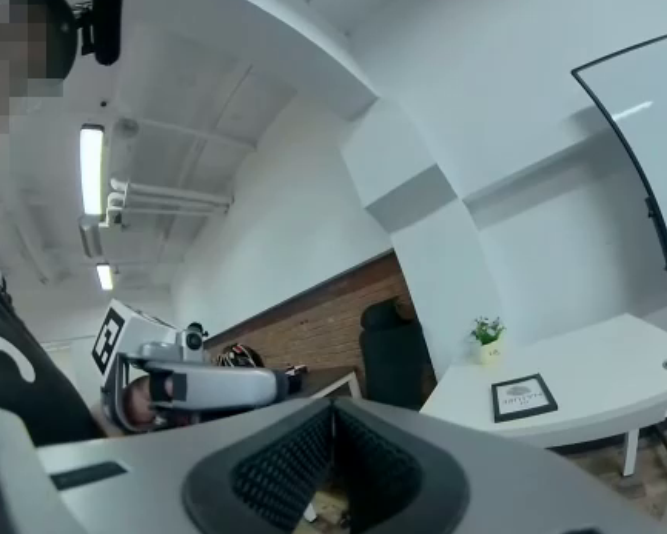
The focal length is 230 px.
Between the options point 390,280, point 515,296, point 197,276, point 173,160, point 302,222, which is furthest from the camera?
point 197,276

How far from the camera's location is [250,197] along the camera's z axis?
2.377 metres

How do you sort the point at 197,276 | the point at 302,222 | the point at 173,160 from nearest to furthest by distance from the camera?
the point at 302,222 → the point at 173,160 → the point at 197,276

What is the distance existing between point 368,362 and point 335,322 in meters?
0.494

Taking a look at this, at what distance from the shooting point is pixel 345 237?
5.083 feet

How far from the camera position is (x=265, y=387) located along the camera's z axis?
13.1cm

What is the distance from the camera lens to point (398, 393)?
3.808 feet

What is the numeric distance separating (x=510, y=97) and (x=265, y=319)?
2684 mm

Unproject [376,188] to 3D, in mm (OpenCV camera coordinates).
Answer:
(213, -394, 1132)

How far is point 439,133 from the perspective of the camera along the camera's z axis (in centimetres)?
109.0

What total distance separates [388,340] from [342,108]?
1.338m

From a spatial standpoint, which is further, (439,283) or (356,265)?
(356,265)

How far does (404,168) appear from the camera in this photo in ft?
3.378

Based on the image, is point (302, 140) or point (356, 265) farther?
point (302, 140)

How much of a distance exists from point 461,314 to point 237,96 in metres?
2.413

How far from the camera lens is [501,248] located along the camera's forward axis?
1.031 metres

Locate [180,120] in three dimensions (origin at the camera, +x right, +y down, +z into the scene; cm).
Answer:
(-140.9, -138.0, 178.1)

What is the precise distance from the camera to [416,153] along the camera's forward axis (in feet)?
3.245

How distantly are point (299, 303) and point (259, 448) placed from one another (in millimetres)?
2067

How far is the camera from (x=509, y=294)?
99.3 centimetres

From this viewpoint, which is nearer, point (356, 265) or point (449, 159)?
point (449, 159)

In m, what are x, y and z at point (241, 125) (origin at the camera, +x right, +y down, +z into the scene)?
(-0.916, -1.420, 2.077)

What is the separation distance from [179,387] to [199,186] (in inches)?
125.23
